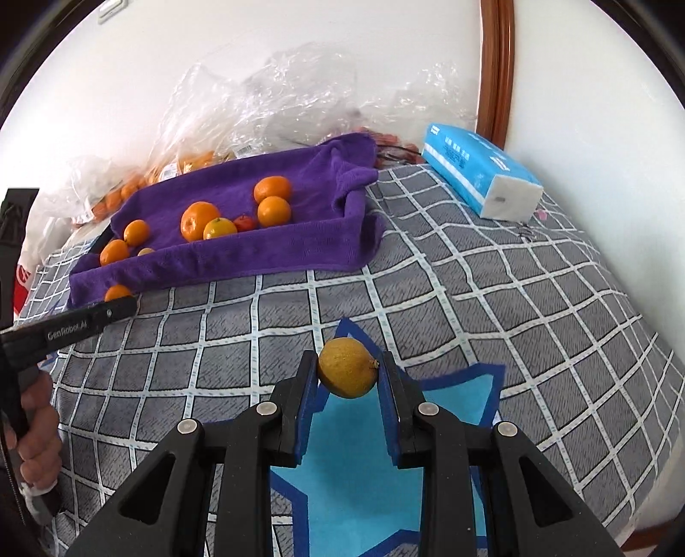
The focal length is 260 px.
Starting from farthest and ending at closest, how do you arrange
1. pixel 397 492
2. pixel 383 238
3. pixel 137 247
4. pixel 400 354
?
1. pixel 137 247
2. pixel 383 238
3. pixel 400 354
4. pixel 397 492

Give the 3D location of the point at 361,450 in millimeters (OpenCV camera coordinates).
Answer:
(7, 77, 111)

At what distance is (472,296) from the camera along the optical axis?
17.4cm

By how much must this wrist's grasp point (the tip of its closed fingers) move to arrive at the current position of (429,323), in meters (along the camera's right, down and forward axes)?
(0.049, -0.017, 0.029)

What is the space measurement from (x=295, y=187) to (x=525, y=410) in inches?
12.33

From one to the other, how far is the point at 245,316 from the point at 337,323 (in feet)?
0.21

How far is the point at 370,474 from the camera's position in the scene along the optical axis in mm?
103

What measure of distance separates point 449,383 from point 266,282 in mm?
147

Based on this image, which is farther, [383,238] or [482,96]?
[482,96]

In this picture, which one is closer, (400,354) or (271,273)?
(400,354)

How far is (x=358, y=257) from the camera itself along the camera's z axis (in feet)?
0.65

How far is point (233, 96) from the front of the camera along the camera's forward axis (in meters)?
0.33

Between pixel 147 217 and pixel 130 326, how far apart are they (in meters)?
0.21

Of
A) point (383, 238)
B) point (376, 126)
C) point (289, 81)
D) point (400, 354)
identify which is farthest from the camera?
point (376, 126)

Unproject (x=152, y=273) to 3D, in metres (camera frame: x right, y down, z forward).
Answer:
(-0.169, -0.016, 0.182)

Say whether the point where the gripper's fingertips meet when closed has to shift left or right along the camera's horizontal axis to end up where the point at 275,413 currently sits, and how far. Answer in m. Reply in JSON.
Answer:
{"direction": "left", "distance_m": 0.024}

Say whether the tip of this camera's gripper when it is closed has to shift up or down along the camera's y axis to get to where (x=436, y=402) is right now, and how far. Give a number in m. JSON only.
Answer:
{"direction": "down", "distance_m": 0.023}

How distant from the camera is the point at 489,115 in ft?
1.35

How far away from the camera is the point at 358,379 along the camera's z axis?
103 mm

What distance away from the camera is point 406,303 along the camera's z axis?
0.560ft

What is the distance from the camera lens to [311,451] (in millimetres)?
111

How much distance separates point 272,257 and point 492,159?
238 mm

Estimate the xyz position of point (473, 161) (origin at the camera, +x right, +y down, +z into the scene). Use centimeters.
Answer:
(13.0, -13.6, 22.7)

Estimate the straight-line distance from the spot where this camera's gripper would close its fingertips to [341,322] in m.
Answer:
0.04

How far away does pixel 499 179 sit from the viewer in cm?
20.3

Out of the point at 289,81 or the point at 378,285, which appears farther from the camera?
the point at 289,81

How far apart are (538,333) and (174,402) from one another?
244mm
